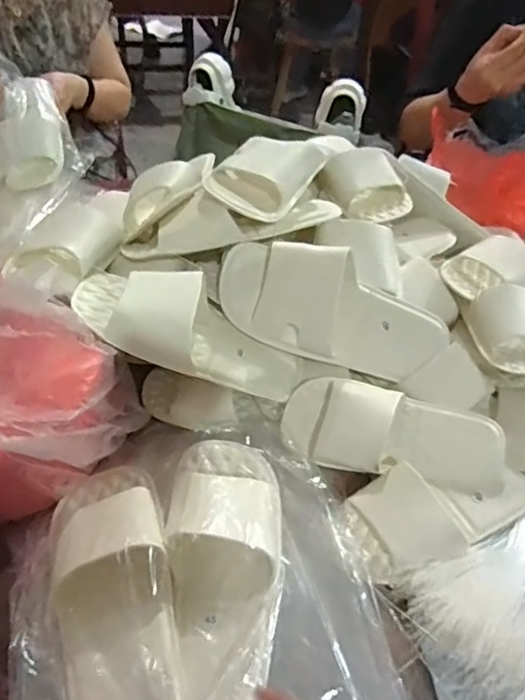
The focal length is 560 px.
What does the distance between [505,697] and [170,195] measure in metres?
0.611

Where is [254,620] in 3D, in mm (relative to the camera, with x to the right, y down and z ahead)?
(-8, 235, 476)

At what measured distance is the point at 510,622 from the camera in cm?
49.6

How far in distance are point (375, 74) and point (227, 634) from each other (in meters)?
2.538

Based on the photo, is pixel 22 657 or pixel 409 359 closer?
pixel 22 657

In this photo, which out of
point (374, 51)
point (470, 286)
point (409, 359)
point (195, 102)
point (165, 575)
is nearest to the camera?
point (165, 575)

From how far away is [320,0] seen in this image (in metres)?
2.151

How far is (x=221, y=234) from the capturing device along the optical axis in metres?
0.663

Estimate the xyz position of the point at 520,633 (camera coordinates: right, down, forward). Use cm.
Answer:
(22.1, 24.5, 49.2)

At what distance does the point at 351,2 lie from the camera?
2.096 m

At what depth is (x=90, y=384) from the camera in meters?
0.533

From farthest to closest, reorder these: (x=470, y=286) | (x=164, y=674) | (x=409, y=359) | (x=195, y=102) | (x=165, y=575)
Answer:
1. (x=195, y=102)
2. (x=470, y=286)
3. (x=409, y=359)
4. (x=165, y=575)
5. (x=164, y=674)

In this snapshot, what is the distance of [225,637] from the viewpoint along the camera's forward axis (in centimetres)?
46.0

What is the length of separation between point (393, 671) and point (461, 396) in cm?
30.0

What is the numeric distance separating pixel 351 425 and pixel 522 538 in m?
0.193

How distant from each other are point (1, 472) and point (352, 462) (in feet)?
1.132

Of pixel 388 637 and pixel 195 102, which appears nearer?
pixel 388 637

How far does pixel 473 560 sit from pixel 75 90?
3.236 feet

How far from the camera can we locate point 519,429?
0.625 m

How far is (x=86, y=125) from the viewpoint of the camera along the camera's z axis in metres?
1.183

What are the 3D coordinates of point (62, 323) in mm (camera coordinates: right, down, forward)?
(-187, -24, 505)

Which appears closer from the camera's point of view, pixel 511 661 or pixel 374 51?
pixel 511 661

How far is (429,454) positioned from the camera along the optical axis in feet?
1.998
